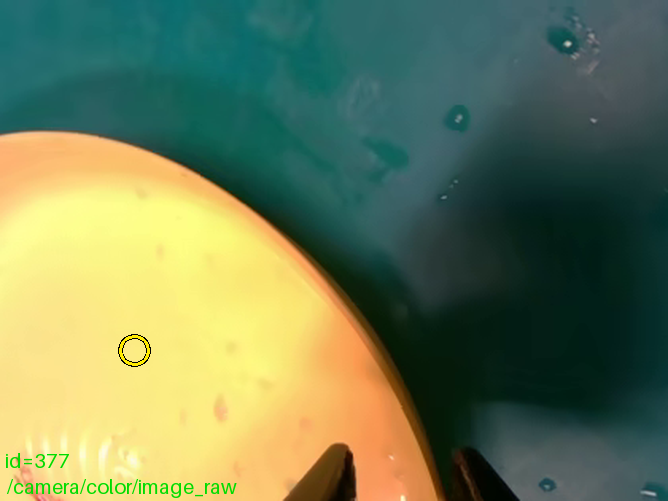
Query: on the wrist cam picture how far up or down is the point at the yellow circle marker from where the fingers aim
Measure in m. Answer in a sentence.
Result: Jog 0.002 m up.
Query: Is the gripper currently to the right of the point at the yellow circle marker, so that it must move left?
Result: yes
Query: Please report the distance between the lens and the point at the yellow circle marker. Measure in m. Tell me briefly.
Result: Roughly 0.130 m.
